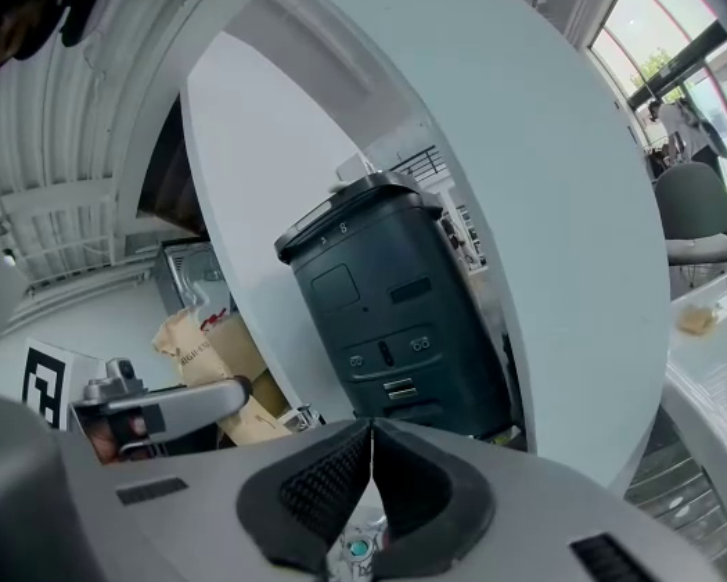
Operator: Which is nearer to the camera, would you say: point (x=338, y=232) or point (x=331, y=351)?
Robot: Point (x=338, y=232)
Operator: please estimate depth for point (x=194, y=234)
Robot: 190.9 cm
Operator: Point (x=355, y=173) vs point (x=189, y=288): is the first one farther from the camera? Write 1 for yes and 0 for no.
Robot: 1
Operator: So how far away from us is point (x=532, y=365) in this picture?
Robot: 18.7 cm
